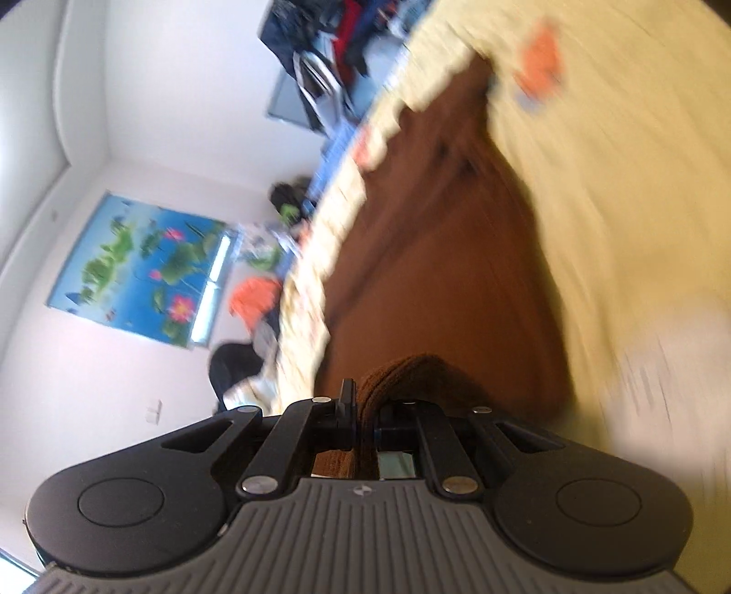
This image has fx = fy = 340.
Where along the depth axis is the bedspread at pixel 616,205, counting from the camera? [centimeters] A rough figure will do.
around 11 cm

Determine the additional camera distance of point 254,148 over point 424,350. [centimeters] A rough figure will do.
around 249 cm

Do you think point 99,424 or point 269,89 is closer to the camera?
point 99,424

